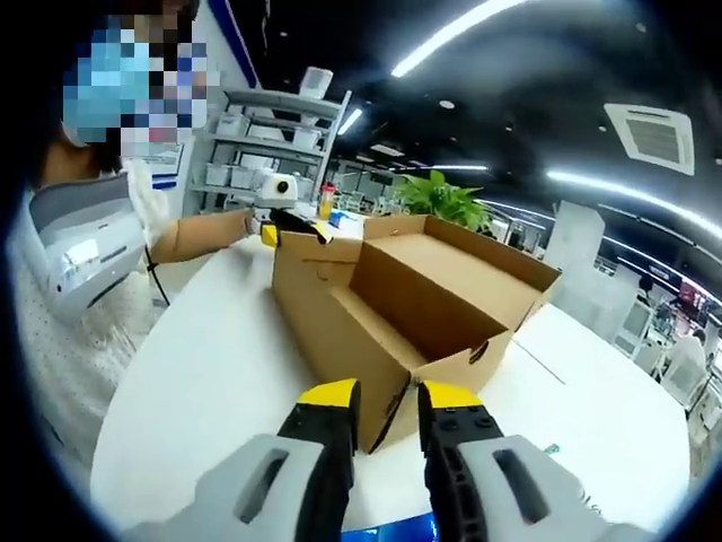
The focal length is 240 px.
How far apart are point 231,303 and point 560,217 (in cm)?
572.6

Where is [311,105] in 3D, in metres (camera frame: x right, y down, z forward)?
(-0.744, -1.862, 2.044)

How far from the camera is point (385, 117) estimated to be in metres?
3.728

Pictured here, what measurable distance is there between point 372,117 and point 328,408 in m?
4.859

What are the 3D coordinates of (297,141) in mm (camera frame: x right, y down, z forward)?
(-901, -1460, 2191)

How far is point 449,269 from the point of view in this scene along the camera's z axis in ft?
1.162

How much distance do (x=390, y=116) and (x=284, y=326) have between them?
14.680ft

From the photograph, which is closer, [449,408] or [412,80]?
[449,408]

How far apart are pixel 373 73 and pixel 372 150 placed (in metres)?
2.557

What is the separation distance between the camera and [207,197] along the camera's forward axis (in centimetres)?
223.1

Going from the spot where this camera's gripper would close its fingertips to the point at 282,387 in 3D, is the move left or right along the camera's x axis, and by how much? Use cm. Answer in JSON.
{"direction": "left", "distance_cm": 9.9}

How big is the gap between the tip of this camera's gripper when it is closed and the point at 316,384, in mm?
115

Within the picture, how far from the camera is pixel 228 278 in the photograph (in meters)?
0.332

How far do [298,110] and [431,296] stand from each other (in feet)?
9.731

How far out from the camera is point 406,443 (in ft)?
0.540

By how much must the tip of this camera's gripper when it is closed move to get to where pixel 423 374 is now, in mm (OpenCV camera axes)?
(14, 2, 0)

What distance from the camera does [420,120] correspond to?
345.9 cm

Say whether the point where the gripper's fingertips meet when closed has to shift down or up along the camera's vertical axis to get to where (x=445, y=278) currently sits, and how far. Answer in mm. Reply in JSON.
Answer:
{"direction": "up", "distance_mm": 51}

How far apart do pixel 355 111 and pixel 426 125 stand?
131.5 centimetres

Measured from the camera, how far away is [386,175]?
521.7cm

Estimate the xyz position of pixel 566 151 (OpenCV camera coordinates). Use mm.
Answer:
(2644, -1748, 2233)

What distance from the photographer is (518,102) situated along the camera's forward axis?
1863mm

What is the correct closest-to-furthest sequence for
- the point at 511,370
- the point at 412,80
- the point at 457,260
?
the point at 511,370, the point at 457,260, the point at 412,80

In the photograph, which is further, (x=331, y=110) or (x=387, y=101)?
(x=387, y=101)

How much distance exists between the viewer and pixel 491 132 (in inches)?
115.01

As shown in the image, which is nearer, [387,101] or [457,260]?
[457,260]

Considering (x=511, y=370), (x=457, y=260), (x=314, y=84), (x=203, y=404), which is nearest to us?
(x=203, y=404)
